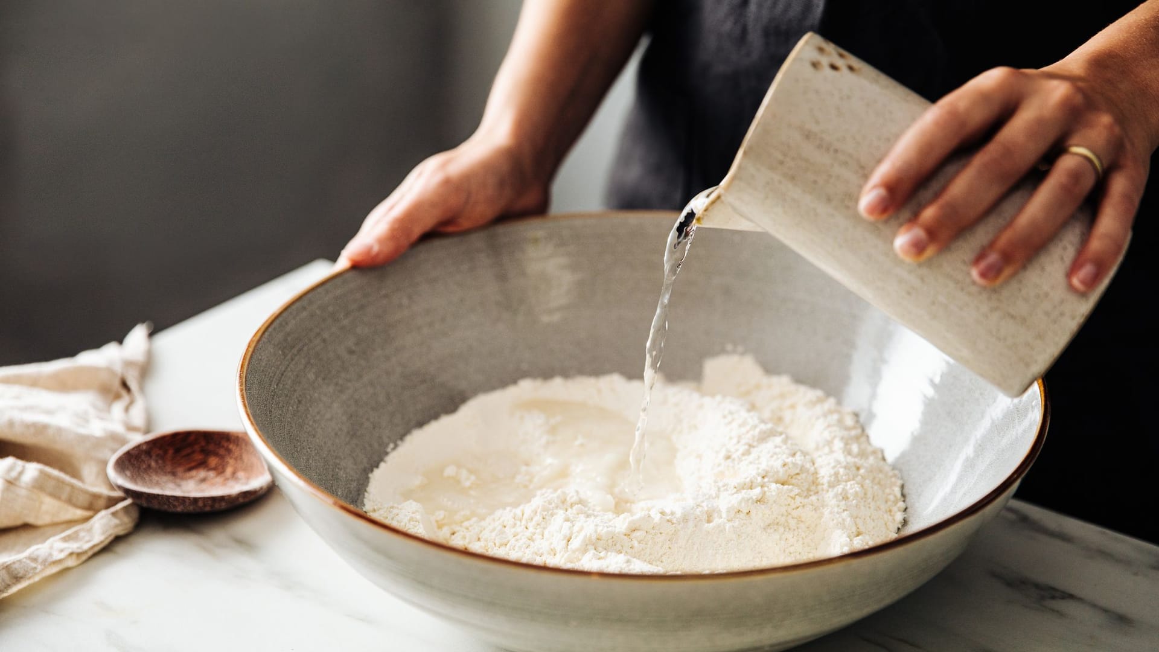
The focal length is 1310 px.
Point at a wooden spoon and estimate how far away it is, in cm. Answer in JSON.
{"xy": [190, 471], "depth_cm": 63.0}
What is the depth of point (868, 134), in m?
0.490
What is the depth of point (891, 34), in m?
0.726
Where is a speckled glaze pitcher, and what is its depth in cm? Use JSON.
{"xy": [856, 250], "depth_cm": 49.6}
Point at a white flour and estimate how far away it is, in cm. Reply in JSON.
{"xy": [695, 476], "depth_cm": 61.7}
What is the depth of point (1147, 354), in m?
0.721
